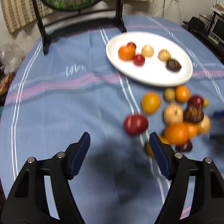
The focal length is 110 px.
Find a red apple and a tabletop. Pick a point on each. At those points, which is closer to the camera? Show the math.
Red apple: at (135, 124), depth ≈ 16.8 cm
Tabletop: at (57, 107), depth ≈ 21.1 cm
Comparison: 16.8 < 21.1
Answer: red apple
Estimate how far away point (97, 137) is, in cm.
18.7
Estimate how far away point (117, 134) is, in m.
0.191
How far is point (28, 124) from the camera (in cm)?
18.7
